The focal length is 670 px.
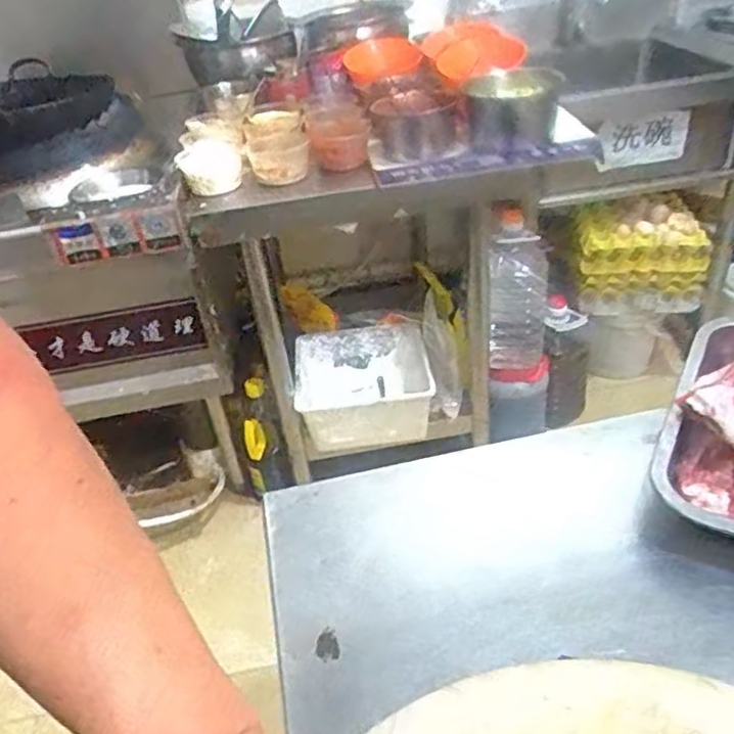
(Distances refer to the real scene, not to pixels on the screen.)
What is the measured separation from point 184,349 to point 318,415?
13.47 inches

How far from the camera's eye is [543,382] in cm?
152.6

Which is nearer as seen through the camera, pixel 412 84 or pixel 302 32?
pixel 412 84

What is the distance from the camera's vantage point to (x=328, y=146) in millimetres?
1185

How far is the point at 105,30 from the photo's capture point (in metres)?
1.659

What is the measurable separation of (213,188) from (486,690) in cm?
98.8

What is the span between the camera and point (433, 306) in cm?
155.1

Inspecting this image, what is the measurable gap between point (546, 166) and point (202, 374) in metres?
0.714

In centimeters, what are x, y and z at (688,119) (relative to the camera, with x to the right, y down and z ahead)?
(68.2, -52.6, 142.7)

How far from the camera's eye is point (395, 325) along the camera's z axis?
1590mm

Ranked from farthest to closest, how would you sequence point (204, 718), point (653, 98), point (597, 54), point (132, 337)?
point (597, 54) > point (653, 98) > point (132, 337) > point (204, 718)

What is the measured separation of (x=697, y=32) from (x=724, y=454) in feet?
5.252

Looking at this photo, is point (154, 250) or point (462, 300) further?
point (462, 300)

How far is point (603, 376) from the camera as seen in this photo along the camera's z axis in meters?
1.925

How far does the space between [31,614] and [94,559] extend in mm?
33

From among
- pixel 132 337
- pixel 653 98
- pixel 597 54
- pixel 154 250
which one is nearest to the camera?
pixel 154 250

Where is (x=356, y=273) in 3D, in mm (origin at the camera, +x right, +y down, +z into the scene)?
(-33, -287, 2067)

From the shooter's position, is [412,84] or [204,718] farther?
[412,84]

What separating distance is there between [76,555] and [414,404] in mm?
1170

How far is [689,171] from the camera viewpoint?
153.8 centimetres

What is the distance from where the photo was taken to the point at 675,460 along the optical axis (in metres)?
0.487

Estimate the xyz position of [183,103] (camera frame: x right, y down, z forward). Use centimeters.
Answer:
(-40.7, -58.3, 149.1)

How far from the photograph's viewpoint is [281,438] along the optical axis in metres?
1.507
